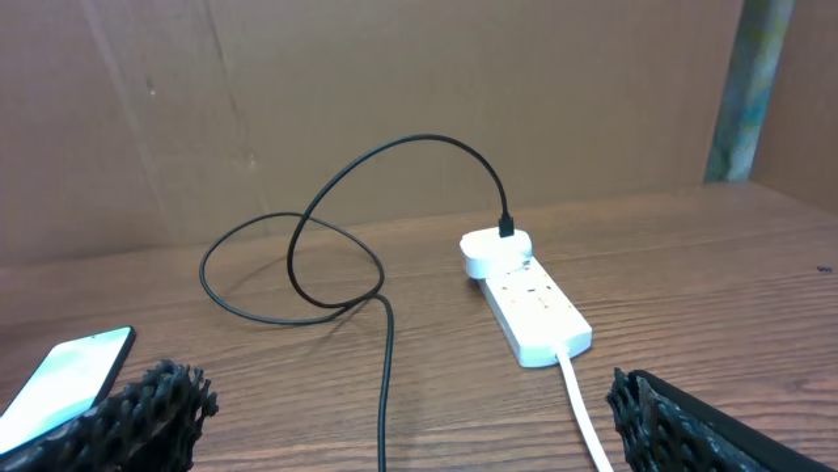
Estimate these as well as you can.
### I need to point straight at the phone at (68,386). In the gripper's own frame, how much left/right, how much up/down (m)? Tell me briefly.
Shift 0.304m left and 0.202m down.

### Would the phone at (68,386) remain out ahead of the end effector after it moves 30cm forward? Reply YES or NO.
NO

